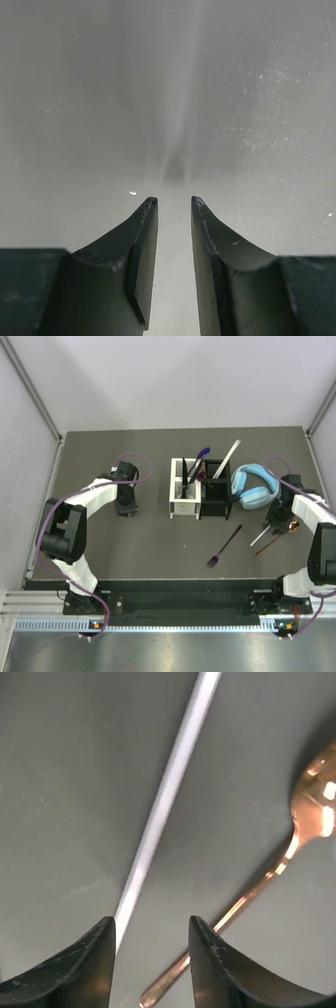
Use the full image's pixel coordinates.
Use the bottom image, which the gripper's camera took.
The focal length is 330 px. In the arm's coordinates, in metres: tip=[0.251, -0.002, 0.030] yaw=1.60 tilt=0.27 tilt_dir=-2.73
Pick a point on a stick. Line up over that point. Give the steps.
Stick: at (168, 799)
Going straight down, the gripper lands at: (156, 896)
Gap right in the image ≈ 0.006 m
Gap up in the image ≈ 0.052 m
Image right, in the arm's axes = (cos(yaw), sin(yaw)) = (cos(1.60), sin(1.60)) = (-0.029, 1.000)
Image up, in the arm's axes = (-sin(yaw), cos(yaw)) = (-1.000, -0.029)
Move = gap right · image right + gap up · image up = 0.006 · (-0.029, 1.000) + 0.052 · (-1.000, -0.029) = (-0.052, 0.004) m
Goal = tip + move = (0.251, -0.002) + (-0.052, 0.004) = (0.199, 0.002) m
Distance to move = √((-0.052)² + 0.004²) = 0.052 m
Lined up already (within 0.02 m)? 0.052 ≥ 0.02, so no
